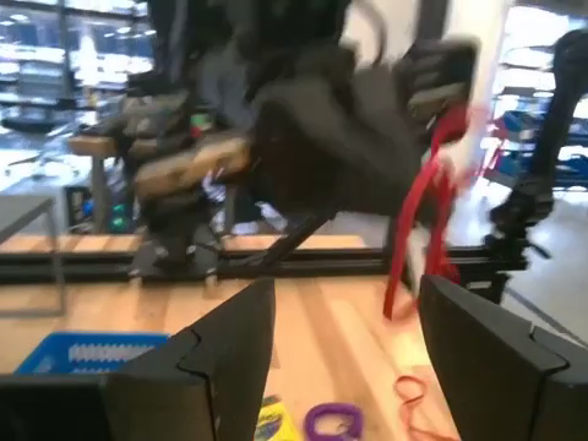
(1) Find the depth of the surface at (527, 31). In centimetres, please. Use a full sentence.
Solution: From the viewpoint of this photo, the surface at (527, 31) is 385cm away.
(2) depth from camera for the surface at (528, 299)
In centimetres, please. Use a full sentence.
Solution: The range from the camera to the surface at (528, 299) is 238cm.
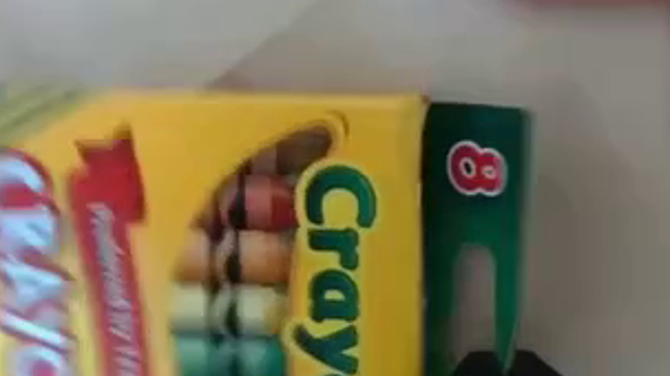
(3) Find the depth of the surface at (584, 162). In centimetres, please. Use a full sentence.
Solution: From the viewpoint of this photo, the surface at (584, 162) is 10cm away.
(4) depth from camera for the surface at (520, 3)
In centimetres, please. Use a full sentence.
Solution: The range from the camera to the surface at (520, 3) is 10cm.
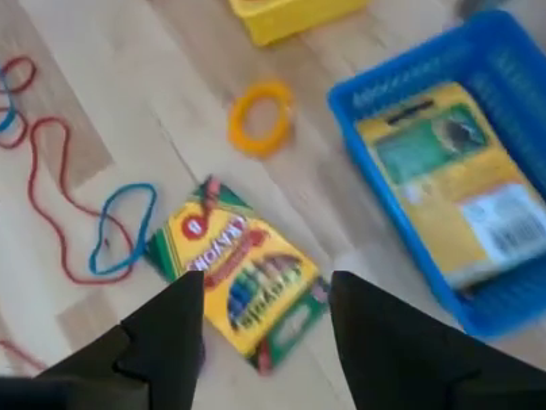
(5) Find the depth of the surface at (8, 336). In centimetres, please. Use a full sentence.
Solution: From the viewpoint of this photo, the surface at (8, 336) is 28cm away.
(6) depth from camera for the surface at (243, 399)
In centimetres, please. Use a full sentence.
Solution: The range from the camera to the surface at (243, 399) is 27cm.
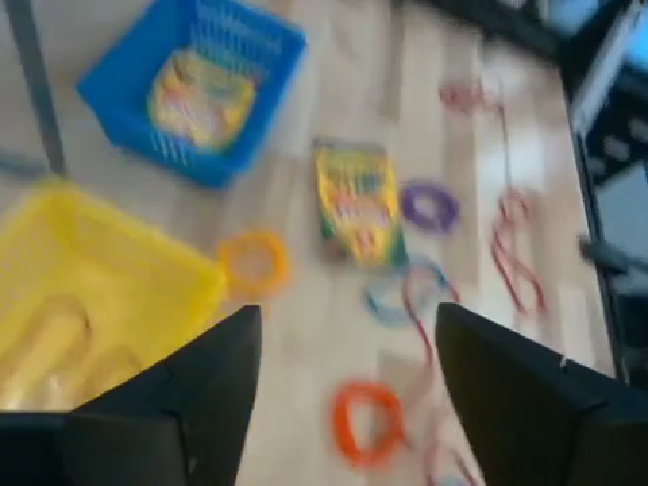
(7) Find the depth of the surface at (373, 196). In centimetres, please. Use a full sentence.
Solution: From the viewpoint of this photo, the surface at (373, 196) is 37cm away.
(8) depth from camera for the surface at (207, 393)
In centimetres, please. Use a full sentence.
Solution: The range from the camera to the surface at (207, 393) is 7cm.
